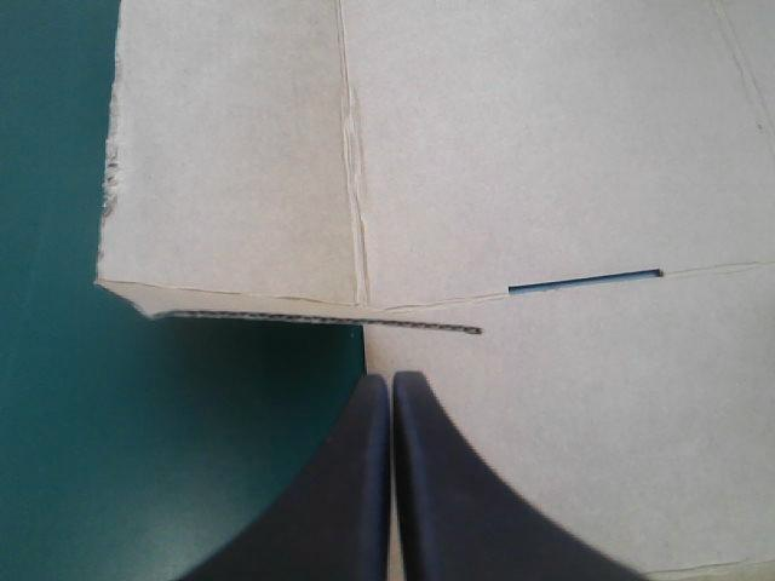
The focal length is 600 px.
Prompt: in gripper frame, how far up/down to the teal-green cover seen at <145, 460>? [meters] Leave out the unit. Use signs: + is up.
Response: -0.083

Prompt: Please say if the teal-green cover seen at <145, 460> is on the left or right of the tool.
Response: left

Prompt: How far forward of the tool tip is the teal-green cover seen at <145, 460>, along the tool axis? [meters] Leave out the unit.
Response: 0.091

